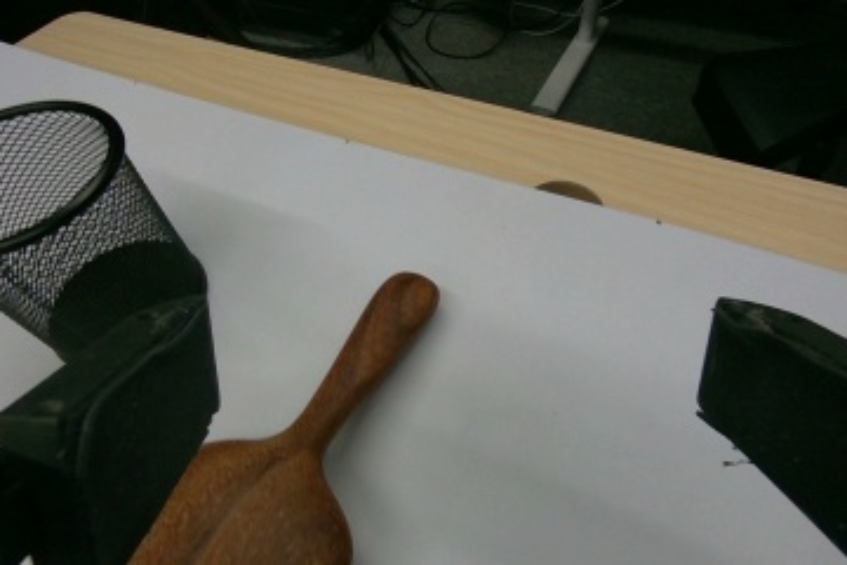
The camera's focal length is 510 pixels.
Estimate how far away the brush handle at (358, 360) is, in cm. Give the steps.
Physical span ≈ 2.1 cm
Edges: (343, 348), (382, 378)
Span in pixels = sqrt((382 - 343)^2 + (378 - 348)^2) = 49 px
Distance = focal length * physical span / span in pixels = 510 * 2.1 / 49 = 21.9 cm
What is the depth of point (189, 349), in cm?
7.8
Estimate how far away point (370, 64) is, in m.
1.479
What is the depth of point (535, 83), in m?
1.390
